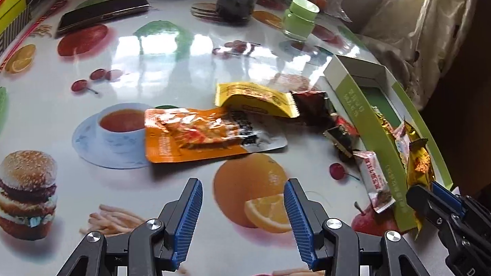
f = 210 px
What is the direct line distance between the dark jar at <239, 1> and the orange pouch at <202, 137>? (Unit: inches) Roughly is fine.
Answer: 10 inches
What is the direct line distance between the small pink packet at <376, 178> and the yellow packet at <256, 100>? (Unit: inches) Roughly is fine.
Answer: 6 inches
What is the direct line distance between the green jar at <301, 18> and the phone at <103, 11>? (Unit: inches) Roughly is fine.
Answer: 13 inches
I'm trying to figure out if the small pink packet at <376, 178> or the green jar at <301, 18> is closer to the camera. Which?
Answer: the small pink packet
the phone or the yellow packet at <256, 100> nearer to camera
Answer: the yellow packet
